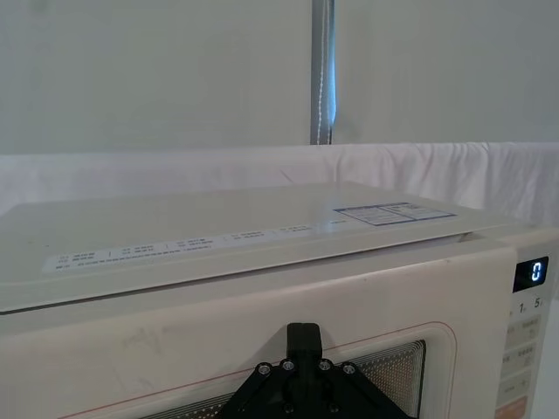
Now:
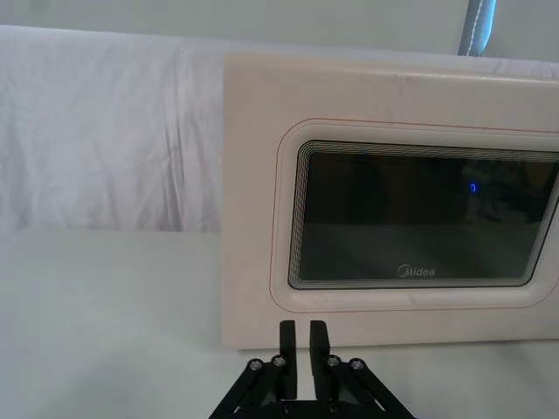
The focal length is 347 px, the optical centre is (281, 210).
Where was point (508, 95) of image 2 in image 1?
[324, 303]
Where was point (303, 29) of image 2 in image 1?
[142, 115]
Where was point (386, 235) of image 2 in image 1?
out of view
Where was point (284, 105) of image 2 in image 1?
out of view
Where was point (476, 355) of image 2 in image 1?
out of view
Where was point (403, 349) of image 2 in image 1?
out of view
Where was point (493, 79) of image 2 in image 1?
[300, 290]
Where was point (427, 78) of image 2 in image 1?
[201, 317]
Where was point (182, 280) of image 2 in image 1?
out of view
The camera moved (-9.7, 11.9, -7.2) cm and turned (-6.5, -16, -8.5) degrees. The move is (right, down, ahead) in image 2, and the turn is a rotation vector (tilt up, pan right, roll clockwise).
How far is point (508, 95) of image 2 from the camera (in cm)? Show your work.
Match in image 1: (324, 303)
Lens distortion: small
Corrected for the turn = (324, 303) rotated by (6.5, 16, 8.5) degrees = (413, 280)
Parallax in y = 280 - 95 = 185 px
Pixels from centre = 280 - 210 = 70 px
Depth = (focal length · move down - pixels from centre · move ahead) / parallax = (347 · 11.9 - 70 · (-7.2)) / 185 = (4129.3 - (-504)) / 185 = 4633.3 / 185 = 25.0 cm
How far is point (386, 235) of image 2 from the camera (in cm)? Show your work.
Match in image 1: out of view, so can't triangulate
Estimated depth ≈ 28.7 cm
